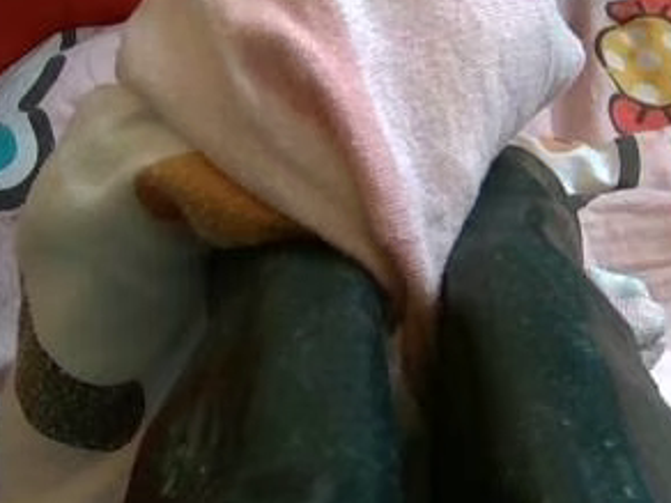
Tell me the distance from the viewpoint to the spot at pixel (x=297, y=138). I need it in millimeters.
=> 71 mm.
What distance is the spot at pixel (x=442, y=290) from the camera at? I need it in millimeters.
=> 72 mm.
Estimate how far the spot at pixel (x=309, y=12) lies from the spot at pixel (x=348, y=171) in the physical scene. I need it in millimeters.
=> 14 mm.
